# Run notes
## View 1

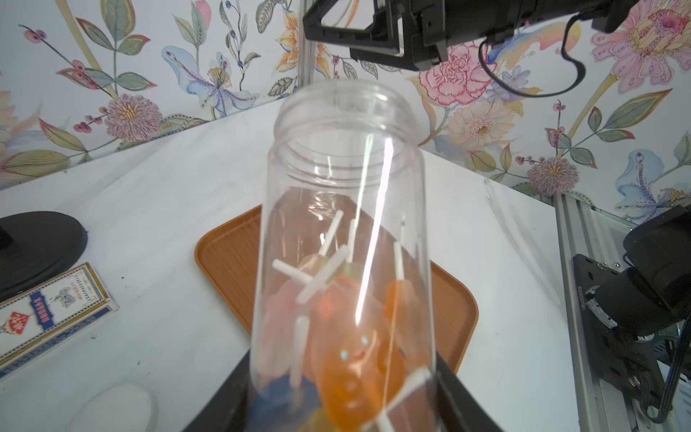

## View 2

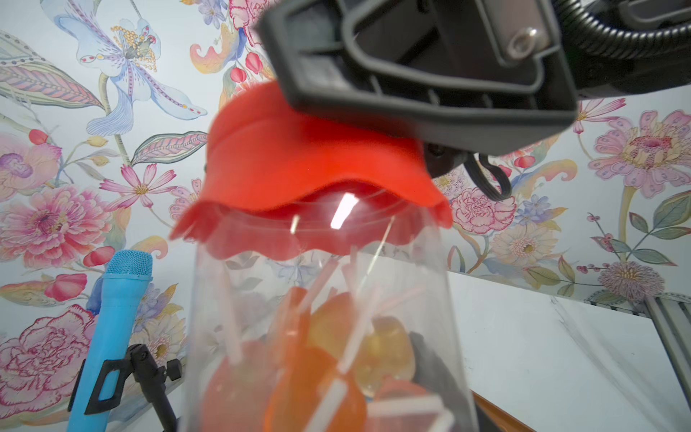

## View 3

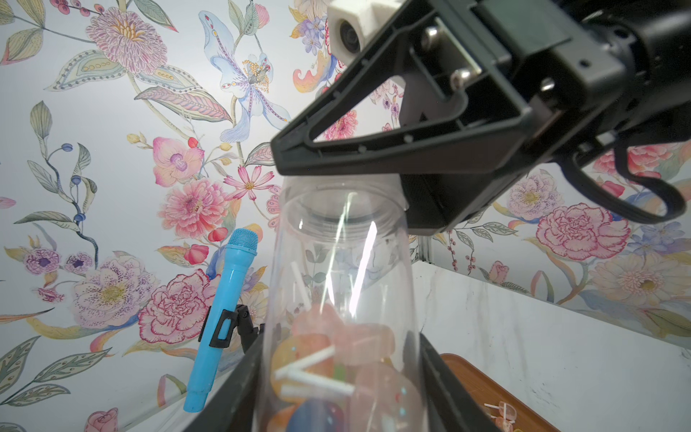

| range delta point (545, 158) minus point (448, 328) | -46 cm |
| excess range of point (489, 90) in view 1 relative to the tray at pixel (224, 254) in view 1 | 24 cm |
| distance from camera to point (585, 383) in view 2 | 37 cm |
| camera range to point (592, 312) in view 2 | 49 cm |
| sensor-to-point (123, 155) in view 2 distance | 42 cm |
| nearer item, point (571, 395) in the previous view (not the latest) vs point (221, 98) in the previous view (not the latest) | Point (571, 395) in the previous view (not the latest) |
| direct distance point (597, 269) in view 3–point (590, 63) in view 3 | 74 cm |
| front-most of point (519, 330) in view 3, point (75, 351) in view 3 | Point (75, 351) in view 3 |
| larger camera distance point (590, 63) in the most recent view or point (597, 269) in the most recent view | Point (597, 269) in the most recent view |
